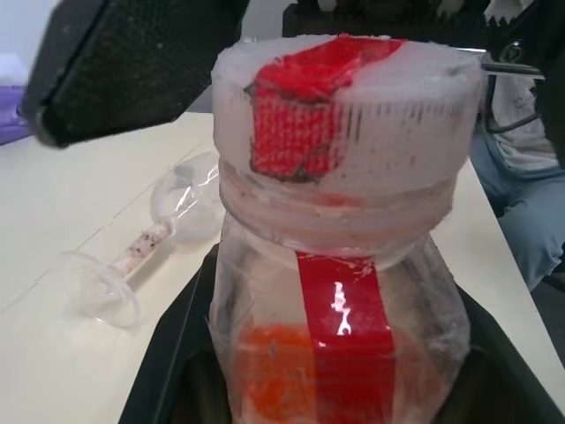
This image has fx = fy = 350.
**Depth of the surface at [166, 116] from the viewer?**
Maybe 6.7 cm.

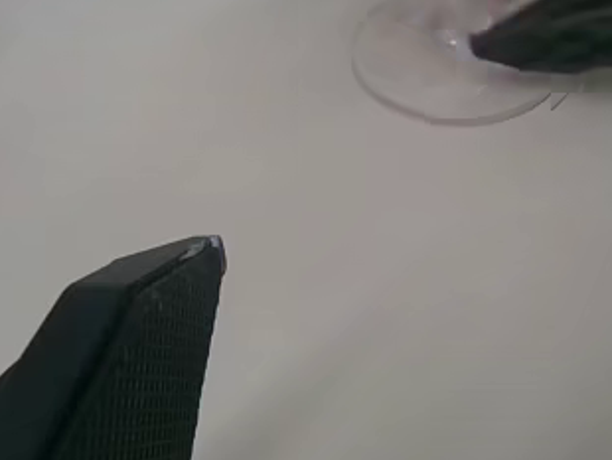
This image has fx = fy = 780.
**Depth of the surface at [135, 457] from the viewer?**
Maybe 7.6 cm.

